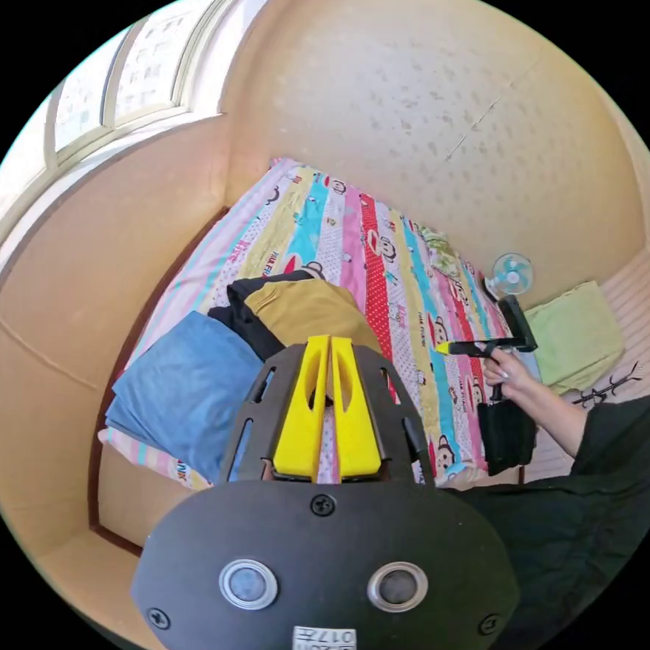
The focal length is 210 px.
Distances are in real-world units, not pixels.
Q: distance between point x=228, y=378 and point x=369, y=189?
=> 1507 mm
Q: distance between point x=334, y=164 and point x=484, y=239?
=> 1360 mm
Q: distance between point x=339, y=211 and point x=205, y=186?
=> 905 mm
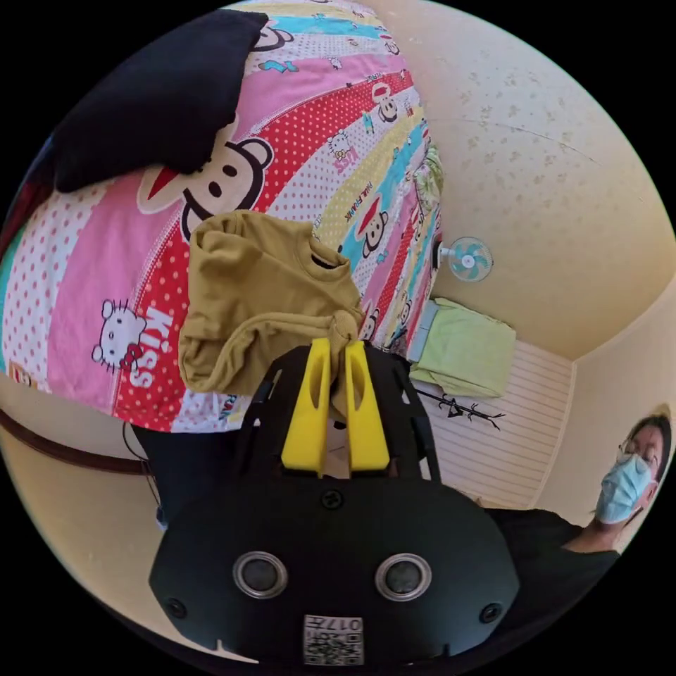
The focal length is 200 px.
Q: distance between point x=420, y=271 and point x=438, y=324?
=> 1385 mm
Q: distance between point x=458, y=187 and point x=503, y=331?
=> 1958 mm
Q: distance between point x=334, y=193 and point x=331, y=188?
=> 18 mm
